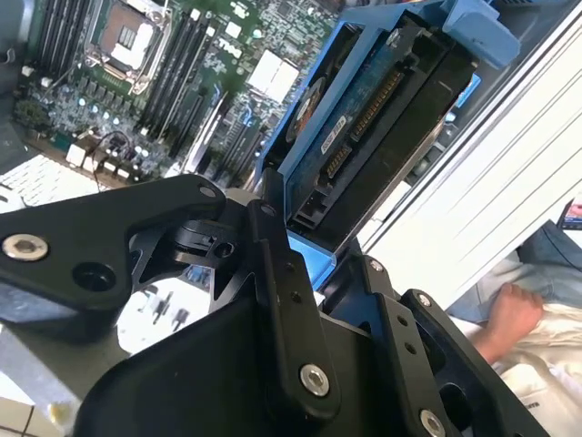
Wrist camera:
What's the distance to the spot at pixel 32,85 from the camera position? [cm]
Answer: It's roughly 41.5 cm from the lens.
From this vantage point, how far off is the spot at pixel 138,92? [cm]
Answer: The depth is 41.8 cm.
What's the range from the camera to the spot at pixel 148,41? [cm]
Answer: Maybe 39.2 cm.
